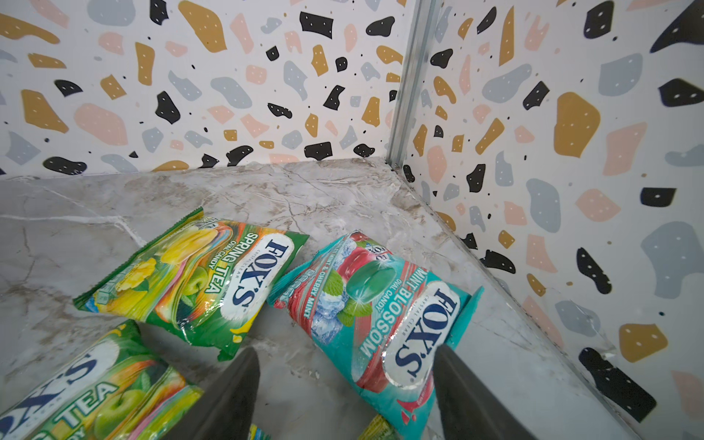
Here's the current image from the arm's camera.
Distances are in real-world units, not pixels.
Estimate the distance that separates pixel (436, 16) and pixel (468, 424).
0.506 m.
Find which of pixel (499, 295) and pixel (436, 16) lies farther from the camera.
Pixel (436, 16).
Give the depth of pixel (604, 72) relative to the camera.
0.227 m.
